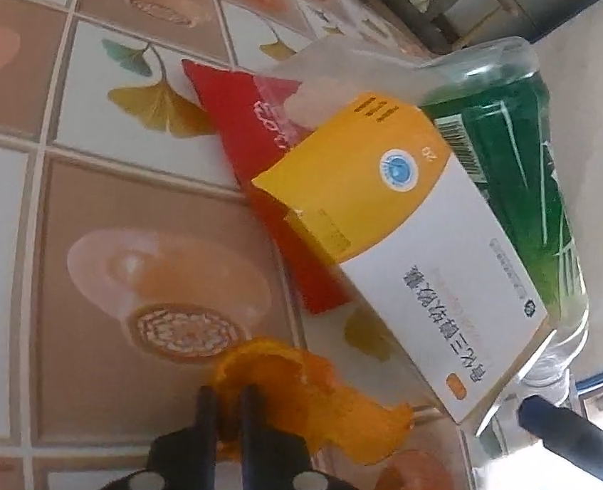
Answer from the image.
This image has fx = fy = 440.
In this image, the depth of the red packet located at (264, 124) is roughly 9 inches.
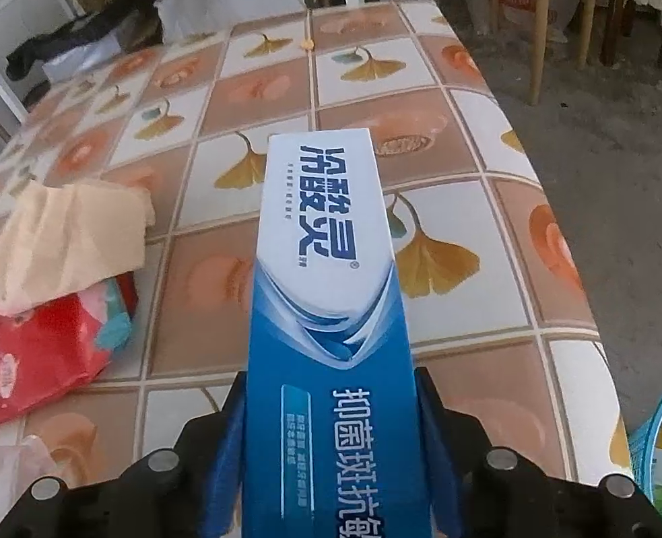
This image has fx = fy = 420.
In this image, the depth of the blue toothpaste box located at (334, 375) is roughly 4 inches.
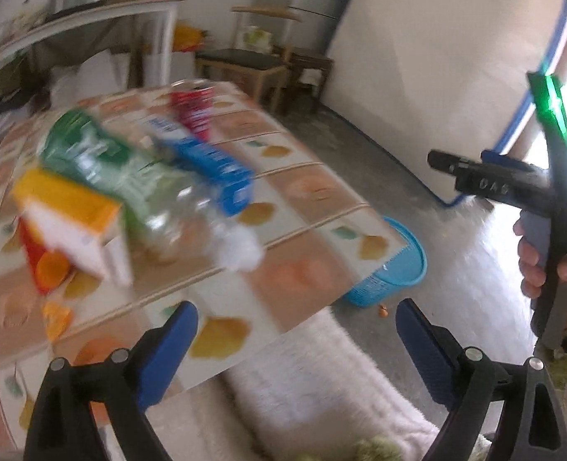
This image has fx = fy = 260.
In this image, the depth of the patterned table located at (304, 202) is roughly 12 inches.
